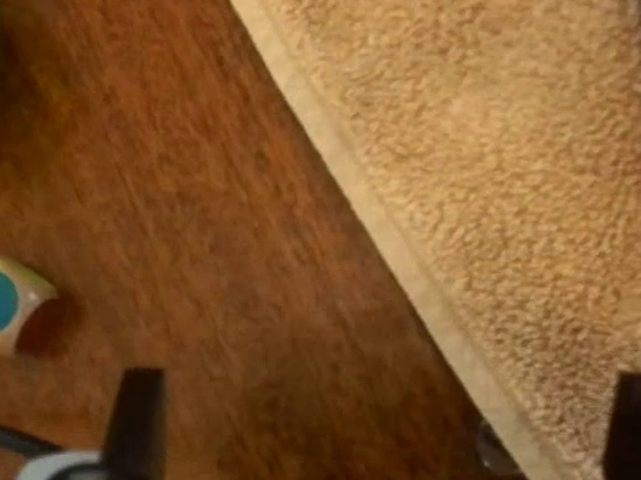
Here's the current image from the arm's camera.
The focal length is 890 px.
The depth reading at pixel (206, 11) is 9.0 inches.
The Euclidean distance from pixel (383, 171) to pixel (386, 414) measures 2.2 inches.
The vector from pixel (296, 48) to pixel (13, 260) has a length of 3.5 inches.
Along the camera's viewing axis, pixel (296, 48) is 8.6 inches out.
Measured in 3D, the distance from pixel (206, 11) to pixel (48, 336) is 3.6 inches.
